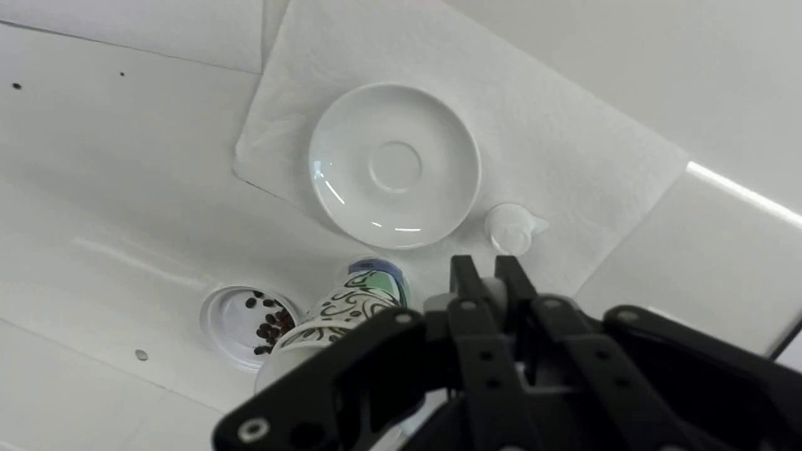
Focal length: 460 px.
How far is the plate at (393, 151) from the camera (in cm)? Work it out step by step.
Physical size ≈ 12.2 cm
Opposite edges: (309, 165), (480, 165)
Apparent size = 480 - 309 = 171 px
Distance = focal length · physical size / apparent size = 460 · 12.2 / 171 = 32.8 cm
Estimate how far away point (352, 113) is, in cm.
31.5
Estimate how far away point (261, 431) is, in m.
0.08
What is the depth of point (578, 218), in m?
0.33
